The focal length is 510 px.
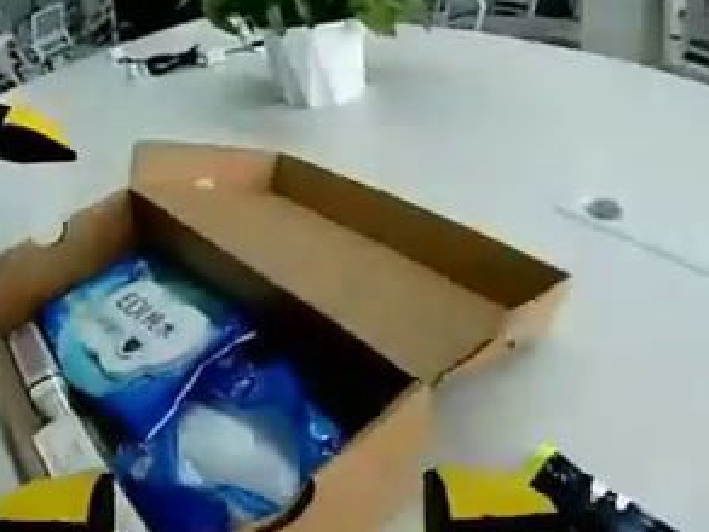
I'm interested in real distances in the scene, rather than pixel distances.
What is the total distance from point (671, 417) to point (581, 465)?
0.247 ft

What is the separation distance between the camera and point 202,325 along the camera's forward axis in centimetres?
31.0

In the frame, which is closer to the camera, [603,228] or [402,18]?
[603,228]

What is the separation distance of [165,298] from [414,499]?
0.21 metres

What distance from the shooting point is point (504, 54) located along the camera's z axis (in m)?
0.89

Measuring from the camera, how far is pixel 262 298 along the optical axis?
280 millimetres

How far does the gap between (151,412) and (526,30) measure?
12.468ft

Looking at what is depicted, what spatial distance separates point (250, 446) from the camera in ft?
0.75

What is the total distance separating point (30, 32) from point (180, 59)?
15.547 ft

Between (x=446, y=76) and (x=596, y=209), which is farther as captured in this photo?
(x=446, y=76)

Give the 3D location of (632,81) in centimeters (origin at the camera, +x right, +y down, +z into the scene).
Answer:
(49.5, -30.8, 74.9)

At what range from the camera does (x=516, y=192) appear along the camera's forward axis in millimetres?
492

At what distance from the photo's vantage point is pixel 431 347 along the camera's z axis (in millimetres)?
242

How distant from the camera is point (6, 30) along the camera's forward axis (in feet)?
14.71

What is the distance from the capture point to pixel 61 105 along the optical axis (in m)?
0.99

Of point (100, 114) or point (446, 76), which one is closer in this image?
point (446, 76)

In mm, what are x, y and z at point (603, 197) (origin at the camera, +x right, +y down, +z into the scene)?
(256, -67, 472)

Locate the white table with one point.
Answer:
[700,383]
